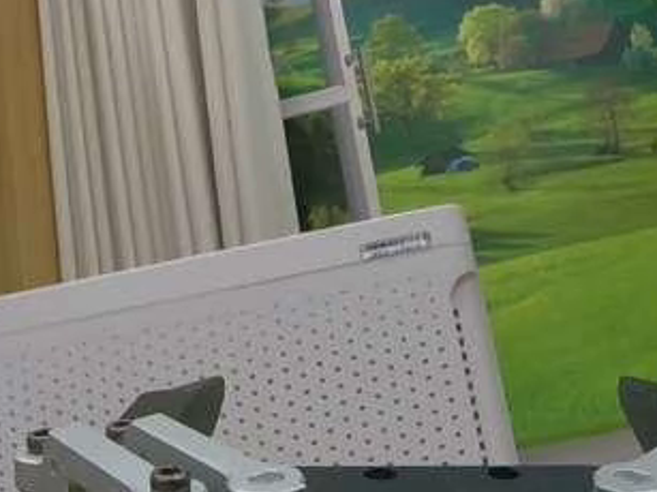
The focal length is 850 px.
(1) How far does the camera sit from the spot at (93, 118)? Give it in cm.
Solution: about 133.3 cm
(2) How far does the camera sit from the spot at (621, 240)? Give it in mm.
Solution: about 1275 mm
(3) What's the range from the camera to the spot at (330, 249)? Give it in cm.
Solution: about 83.3 cm
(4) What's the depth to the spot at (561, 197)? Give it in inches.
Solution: about 51.4 in
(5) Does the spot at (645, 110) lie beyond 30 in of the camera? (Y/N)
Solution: Y
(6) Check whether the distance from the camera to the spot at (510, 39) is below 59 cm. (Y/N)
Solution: N
